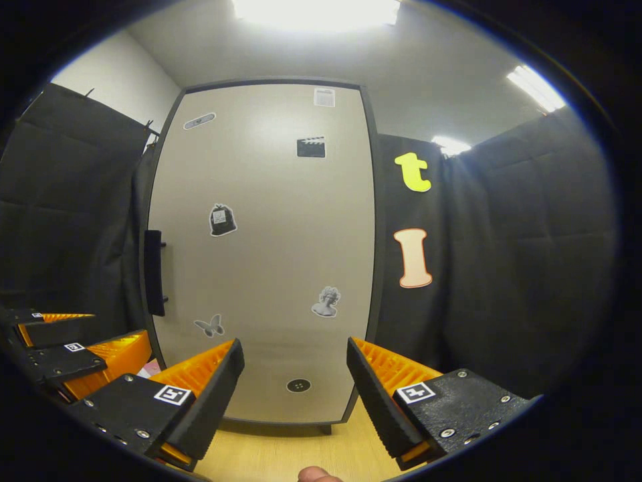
Question: How far is the small round dark fitting @ (299, 385) from me, looking through this camera? (Unit: millimeters) No need to be exact. Return JSON.
Answer: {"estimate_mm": 283}

Question: How far away does the bust @ (326, 301) sit from the point where this was shot? (Unit: millimeters) No need to be exact. Return JSON.
Answer: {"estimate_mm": 294}

Question: Check which of point (191, 352) and point (435, 269) is farther from the camera. Return JSON.
Answer: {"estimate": "point (435, 269)"}

Question: Which is the more faraway one, point (404, 118) or point (315, 133)? Return JSON.
Answer: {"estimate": "point (404, 118)"}

Question: the depth at point (400, 207)? (Unit: millimeters) No need to be exact. Return JSON.
Answer: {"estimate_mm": 1034}

Question: Give the depth of point (276, 142) relative to the camera. (Unit: millimeters) No need to be exact. Return JSON.
Answer: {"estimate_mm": 296}

Question: For this image, determine the depth of point (235, 282). (Unit: millimeters) No need to be exact. Return JSON.
Answer: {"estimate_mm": 280}

